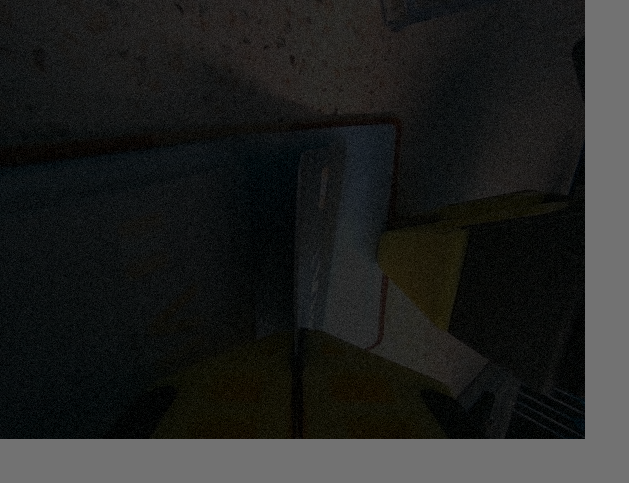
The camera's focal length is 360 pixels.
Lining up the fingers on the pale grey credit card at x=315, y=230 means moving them 0.2 inches right and 0.9 inches up.
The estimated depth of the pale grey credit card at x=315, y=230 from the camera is 4.1 inches.
